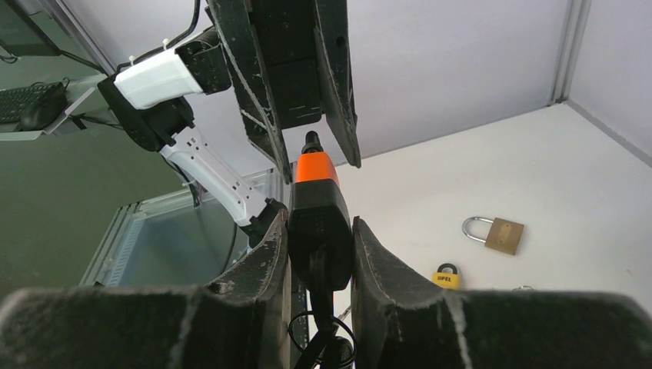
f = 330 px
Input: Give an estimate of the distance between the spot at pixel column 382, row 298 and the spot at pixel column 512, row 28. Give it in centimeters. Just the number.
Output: 89.3
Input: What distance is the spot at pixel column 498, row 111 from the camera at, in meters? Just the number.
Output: 0.900
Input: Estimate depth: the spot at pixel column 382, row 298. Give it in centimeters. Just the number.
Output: 6.4
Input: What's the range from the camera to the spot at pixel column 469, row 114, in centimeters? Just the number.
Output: 89.8
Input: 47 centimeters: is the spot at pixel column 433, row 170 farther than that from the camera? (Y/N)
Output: Y
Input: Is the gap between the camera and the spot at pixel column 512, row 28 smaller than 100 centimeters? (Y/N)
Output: Y
